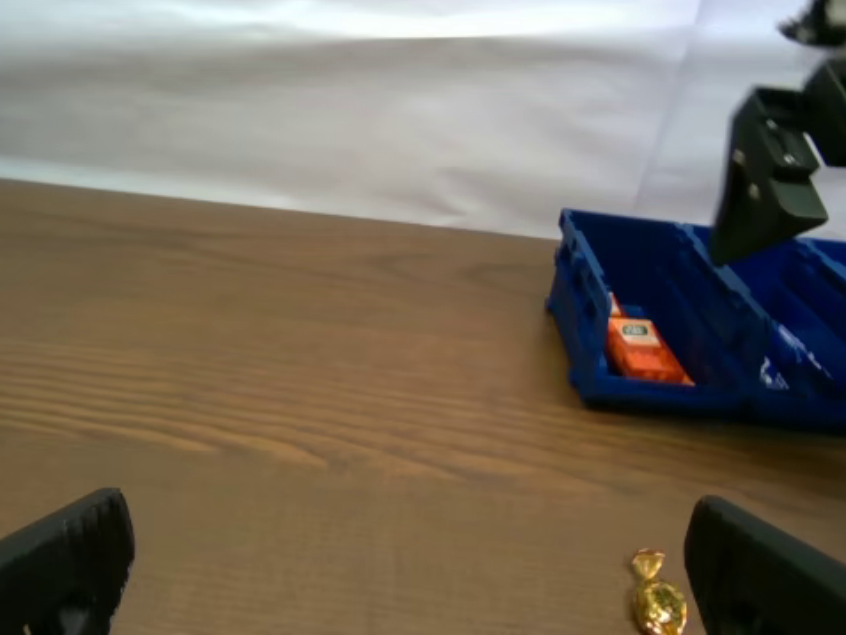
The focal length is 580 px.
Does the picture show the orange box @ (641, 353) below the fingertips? No.
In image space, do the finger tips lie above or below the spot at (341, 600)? In the 2D image, the finger tips are above the spot at (341, 600).
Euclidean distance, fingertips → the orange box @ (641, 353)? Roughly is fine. I'd put it at 0.33 m.
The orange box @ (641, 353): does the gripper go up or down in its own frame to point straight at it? Shift down.
